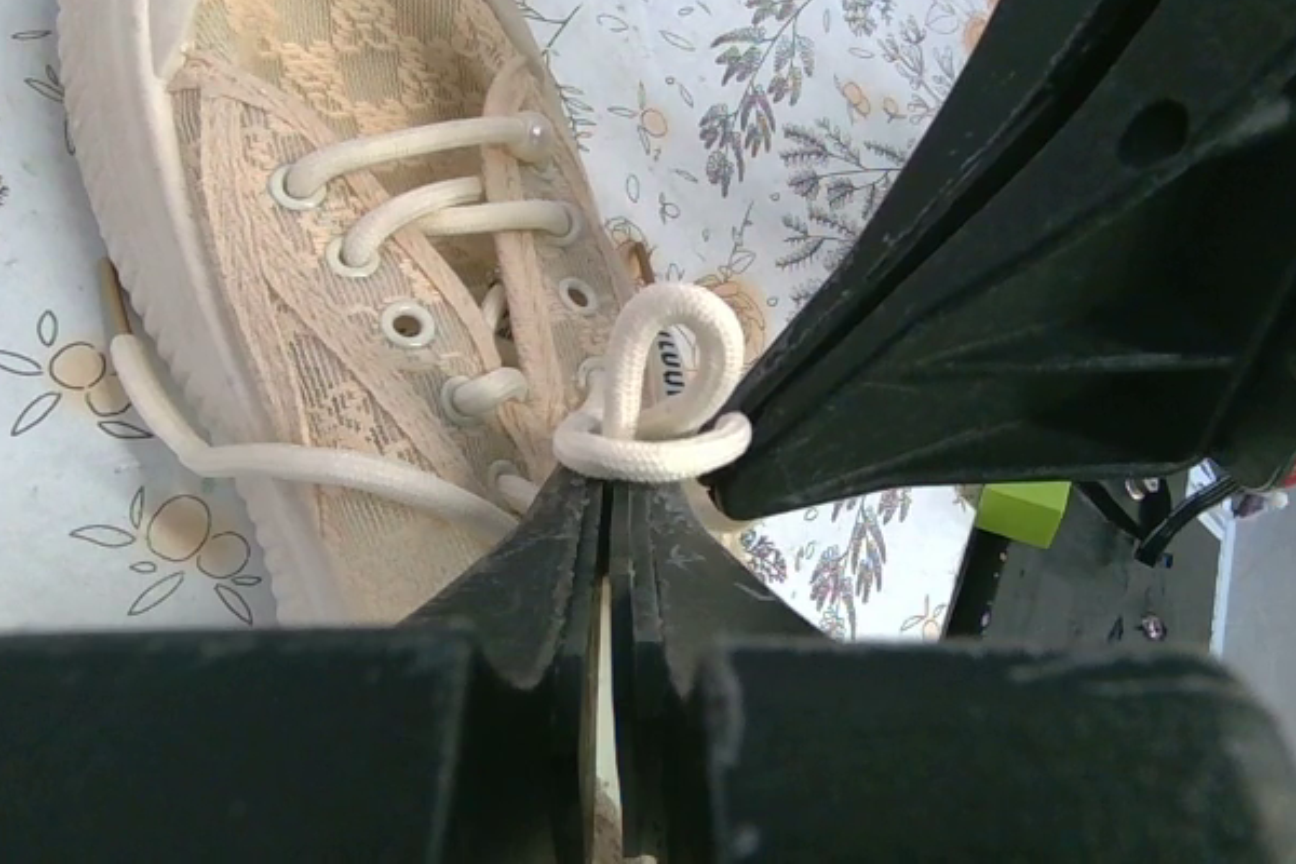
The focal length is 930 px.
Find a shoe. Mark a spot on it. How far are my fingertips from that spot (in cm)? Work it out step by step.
Where the fingertips would meet: at (619, 472), depth: about 14.9 cm
Shoe: at (363, 253), depth: about 15.8 cm
Ahead = object depth - fingertip depth = 15.8 - 14.9 = 0.9 cm
Right of the fingertips: about -4.4 cm
Down from the fingertips: about -3.6 cm
Total distance = sqrt(ahead^2 + right^2 + down^2) = sqrt(0.9^2 + (-4.4)^2 + (-3.6)^2) = 5.8 cm
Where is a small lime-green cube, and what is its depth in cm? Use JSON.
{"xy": [1020, 506], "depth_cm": 30.5}
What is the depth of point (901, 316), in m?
0.130
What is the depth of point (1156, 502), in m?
0.358
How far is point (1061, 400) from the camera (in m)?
0.152
